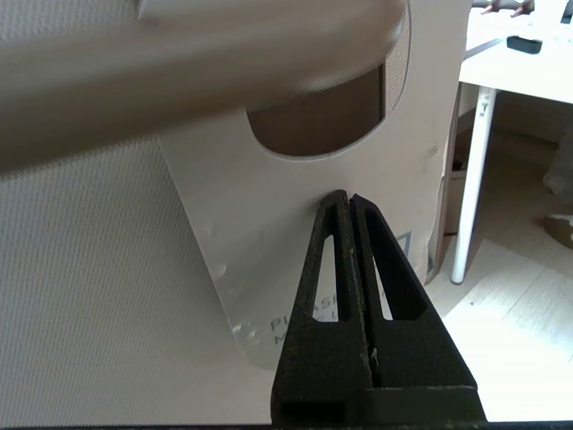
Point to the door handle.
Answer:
[157,77]

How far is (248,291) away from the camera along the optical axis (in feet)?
0.498

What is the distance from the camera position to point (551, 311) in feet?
3.667

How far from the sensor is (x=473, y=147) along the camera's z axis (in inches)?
36.34

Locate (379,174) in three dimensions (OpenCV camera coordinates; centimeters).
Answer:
(3.7, -1.6, 15.1)

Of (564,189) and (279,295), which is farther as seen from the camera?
(564,189)

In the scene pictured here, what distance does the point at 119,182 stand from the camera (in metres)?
0.134

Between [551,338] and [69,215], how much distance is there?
1294 mm

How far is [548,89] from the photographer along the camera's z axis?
0.697 meters

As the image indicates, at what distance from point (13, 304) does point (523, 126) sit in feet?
6.898

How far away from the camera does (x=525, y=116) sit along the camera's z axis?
1.743m

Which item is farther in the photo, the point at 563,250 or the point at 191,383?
the point at 563,250

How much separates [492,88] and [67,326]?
0.914 metres

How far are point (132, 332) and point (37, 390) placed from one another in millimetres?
40

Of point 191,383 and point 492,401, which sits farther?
point 492,401

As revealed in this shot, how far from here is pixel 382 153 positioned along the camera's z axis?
5.73 inches

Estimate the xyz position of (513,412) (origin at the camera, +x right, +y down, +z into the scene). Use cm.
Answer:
(56.4, 49.1, 90.8)

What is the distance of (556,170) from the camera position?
1.414m
